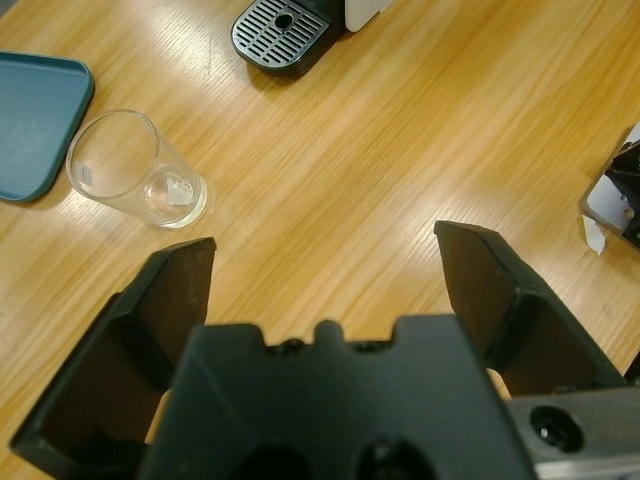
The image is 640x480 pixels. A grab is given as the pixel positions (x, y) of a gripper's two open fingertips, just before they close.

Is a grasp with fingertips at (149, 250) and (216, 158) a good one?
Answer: No

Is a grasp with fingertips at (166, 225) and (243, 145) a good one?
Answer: No

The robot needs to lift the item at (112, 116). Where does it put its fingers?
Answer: [[99, 213], [169, 126]]

